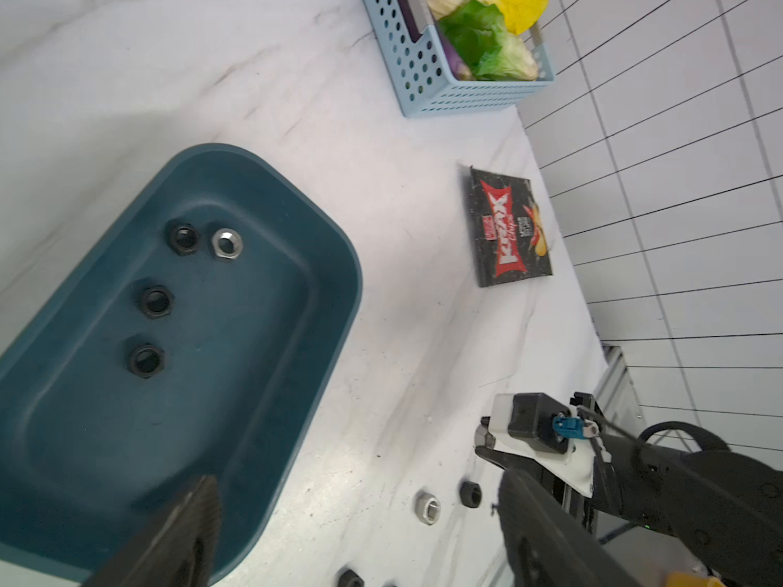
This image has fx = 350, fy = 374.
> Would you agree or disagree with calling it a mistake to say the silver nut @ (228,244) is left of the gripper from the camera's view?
Disagree.
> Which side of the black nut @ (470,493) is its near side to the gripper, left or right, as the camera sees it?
Left.
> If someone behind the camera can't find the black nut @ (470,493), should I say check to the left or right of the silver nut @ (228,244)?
Right.
